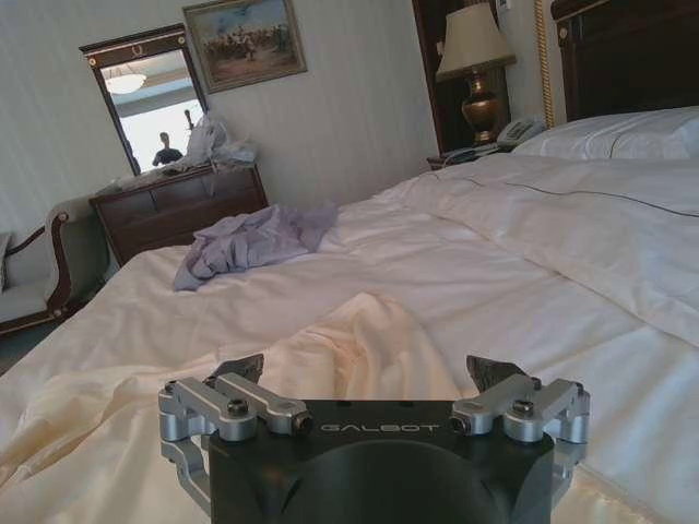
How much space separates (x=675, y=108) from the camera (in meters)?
1.52

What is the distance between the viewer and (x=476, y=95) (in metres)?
2.40

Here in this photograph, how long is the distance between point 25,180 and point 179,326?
3.24 meters

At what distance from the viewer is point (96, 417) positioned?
0.60m

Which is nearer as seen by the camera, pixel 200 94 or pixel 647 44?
pixel 647 44

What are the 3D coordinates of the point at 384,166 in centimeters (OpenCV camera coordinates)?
(34.4, -85.3, 371.0)

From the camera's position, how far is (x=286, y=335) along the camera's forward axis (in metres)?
0.72

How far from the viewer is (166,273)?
1.35m

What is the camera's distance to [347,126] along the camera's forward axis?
3.56 m

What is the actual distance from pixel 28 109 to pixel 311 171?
6.953ft

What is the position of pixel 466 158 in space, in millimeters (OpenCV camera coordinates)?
(643, -561, 2259)

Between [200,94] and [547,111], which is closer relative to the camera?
[547,111]

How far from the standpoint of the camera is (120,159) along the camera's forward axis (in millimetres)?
3294

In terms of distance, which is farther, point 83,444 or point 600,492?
point 83,444

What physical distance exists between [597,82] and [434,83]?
183.9 centimetres

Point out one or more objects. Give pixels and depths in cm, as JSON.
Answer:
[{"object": "cream fabric", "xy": [120, 437], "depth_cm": 52.8}]

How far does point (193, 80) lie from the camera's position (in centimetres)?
321.5

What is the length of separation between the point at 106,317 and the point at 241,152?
2.17 m
